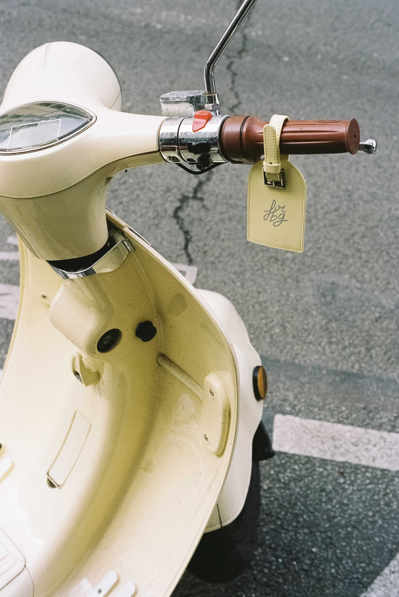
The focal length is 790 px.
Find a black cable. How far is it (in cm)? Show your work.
Pixel: (199, 171)
Endpoints: (176, 165), (225, 163)
Span in pixels = √((225 − 176)² + (165 − 163)²) = 49 px
Actual span ≈ 4.7 cm
Depth = focal length × actual span / span in pixels = 790 × 4.7 / 49 = 75.8 cm
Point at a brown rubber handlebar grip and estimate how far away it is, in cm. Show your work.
Pixel: (291, 137)
Endpoints: (220, 139), (359, 136)
Span in pixels = √((359 − 220)² + (139 − 136)²) = 139 px
Actual span ≈ 12.1 cm
Depth = focal length × actual span / span in pixels = 790 × 12.1 / 139 = 68.8 cm
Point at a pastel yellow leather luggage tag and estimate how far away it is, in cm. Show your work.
Pixel: (276, 196)
Endpoints: (272, 116), (278, 248)
Span in pixels = √((278 − 272)² + (248 − 116)²) = 132 px
Actual span ≈ 12.4 cm
Depth = focal length × actual span / span in pixels = 790 × 12.4 / 132 = 74.2 cm
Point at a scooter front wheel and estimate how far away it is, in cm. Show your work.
Pixel: (230, 541)
Endpoints: (206, 581), (258, 463)
Span in pixels = √((258 − 206)² + (581 − 463)²) = 129 px
Actual span ≈ 18.0 cm
Depth = focal length × actual span / span in pixels = 790 × 18.0 / 129 = 110.2 cm
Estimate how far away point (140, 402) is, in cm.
97.6
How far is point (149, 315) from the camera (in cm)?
93.1
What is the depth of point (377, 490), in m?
1.297
